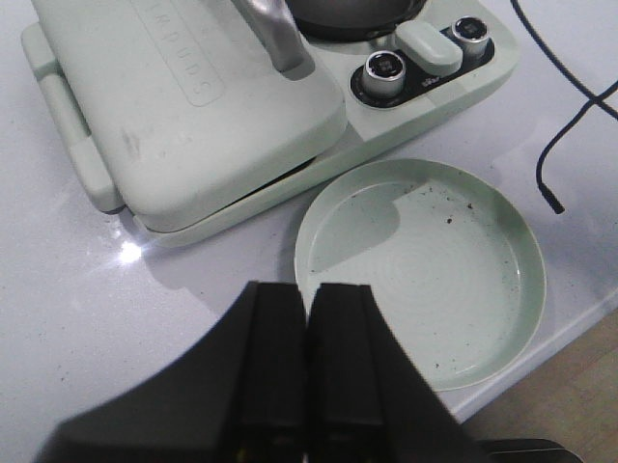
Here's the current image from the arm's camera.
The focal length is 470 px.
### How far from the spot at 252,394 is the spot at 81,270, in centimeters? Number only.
34.4

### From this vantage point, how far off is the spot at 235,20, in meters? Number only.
0.349

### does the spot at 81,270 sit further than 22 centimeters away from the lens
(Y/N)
Y

